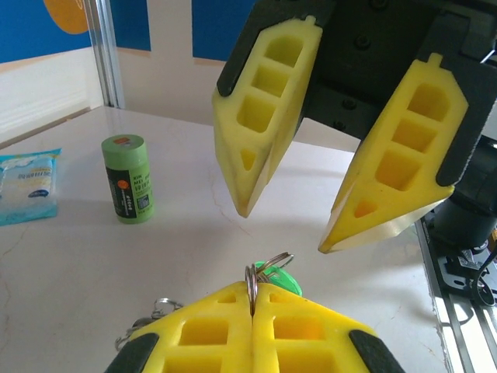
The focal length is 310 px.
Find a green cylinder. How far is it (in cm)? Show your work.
Location: (128, 178)
Edges: (121, 135), (138, 222)
Apparent span = √((138 - 121)² + (222 - 135)²) = 89 px
Actual span ≈ 11.4 cm
Depth = focal length × actual span / apparent span = 310 × 11.4 / 89 = 39.7 cm
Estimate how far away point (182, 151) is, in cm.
58.3
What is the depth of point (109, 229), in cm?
39.0
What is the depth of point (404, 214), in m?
0.086
